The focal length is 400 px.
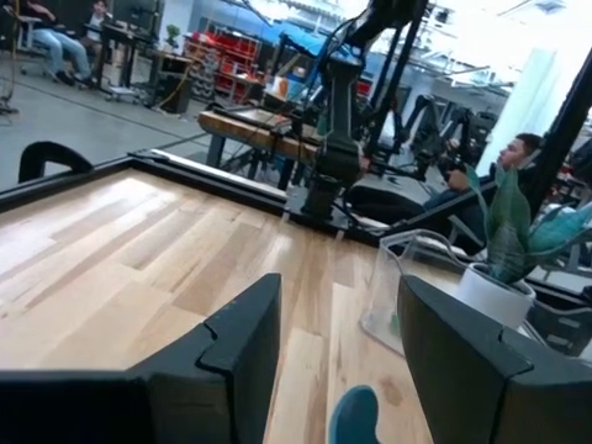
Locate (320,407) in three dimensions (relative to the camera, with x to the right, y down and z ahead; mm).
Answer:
(21, 158, 338)

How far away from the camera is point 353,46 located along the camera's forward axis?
30.32 inches

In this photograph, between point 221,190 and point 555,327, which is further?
point 221,190

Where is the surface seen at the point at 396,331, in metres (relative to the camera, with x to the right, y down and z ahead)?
(0.123, 0.134, 0.484)

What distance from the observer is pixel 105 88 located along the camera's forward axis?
17.490 feet

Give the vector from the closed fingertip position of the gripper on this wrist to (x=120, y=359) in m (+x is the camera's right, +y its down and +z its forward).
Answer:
(-0.155, 0.091, 0.216)

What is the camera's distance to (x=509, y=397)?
57 mm

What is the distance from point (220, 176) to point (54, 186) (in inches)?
12.87

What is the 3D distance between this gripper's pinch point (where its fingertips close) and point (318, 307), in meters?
0.396

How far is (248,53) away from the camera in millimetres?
4946

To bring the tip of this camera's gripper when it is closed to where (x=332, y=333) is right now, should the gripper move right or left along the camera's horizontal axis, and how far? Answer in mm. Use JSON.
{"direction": "right", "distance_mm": 28}

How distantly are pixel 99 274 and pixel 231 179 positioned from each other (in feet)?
1.566

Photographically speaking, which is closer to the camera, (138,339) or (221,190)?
(138,339)

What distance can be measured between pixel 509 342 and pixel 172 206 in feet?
2.099

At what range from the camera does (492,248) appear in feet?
1.804

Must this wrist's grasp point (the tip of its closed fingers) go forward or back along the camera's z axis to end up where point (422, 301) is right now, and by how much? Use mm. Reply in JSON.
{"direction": "back", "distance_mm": 22}

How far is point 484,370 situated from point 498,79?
5352 mm

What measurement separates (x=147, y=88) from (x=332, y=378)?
223.99 inches

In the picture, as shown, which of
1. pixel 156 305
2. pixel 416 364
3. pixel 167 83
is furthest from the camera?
pixel 167 83

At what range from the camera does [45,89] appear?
5071mm

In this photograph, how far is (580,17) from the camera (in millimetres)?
4135

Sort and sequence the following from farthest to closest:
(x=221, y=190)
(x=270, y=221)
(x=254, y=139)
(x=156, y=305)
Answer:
(x=254, y=139), (x=221, y=190), (x=270, y=221), (x=156, y=305)

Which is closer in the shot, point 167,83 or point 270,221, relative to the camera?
point 270,221

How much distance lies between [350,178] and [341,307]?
1.025 ft

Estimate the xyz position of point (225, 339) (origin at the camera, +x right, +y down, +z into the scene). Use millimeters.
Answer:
(-12, 20, 69)

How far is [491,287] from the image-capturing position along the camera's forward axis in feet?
1.784

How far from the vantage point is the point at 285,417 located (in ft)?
1.040
